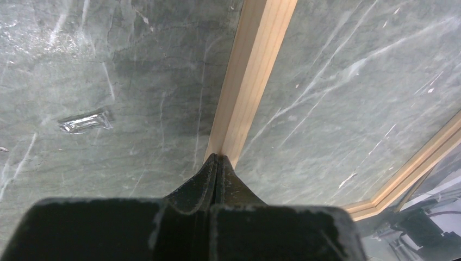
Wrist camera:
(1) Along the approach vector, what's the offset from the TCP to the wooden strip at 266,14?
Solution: 28 millimeters along the approach axis.
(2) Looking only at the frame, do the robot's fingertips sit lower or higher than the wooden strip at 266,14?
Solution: In the frame, the robot's fingertips appear lower than the wooden strip at 266,14.
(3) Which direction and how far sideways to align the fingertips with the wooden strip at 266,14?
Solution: About 23 millimeters right, I think.
